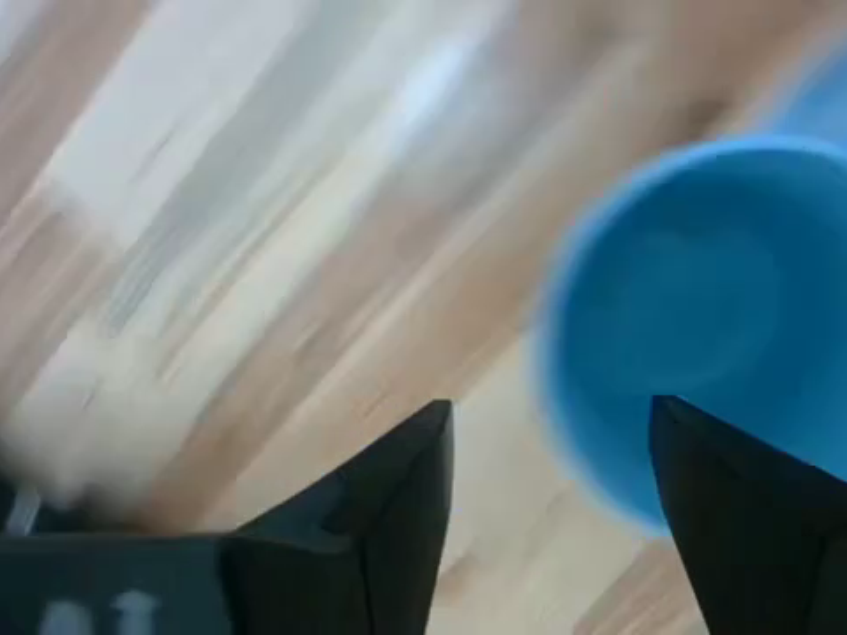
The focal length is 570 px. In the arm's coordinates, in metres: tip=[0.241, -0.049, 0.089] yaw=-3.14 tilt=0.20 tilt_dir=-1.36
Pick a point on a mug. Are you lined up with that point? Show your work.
Mug: pixel (764, 302)
Going straight down, the gripper lands at: (537, 334)
Offset right in the image ≈ 0.079 m
Offset up in the image ≈ 0.013 m
Image right, in the arm's axes = (cos(yaw), sin(yaw)) = (cos(-3.14), sin(-3.14)) = (-1.000, -0.002)
Image up, in the arm's axes = (-sin(yaw), cos(yaw)) = (0.002, -1.000)
Move = offset right · image right + offset up · image up = 0.079 · (-1.000, -0.002) + 0.013 · (0.002, -1.000) = (-0.079, -0.013) m
Target = tip + move = (0.241, -0.049) + (-0.079, -0.013) = (0.162, -0.062) m
Length of the move = √((-0.079)² + (-0.013)²) = 0.080 m
Lined up (within 0.02 m)? 0.080 ≥ 0.02, so no
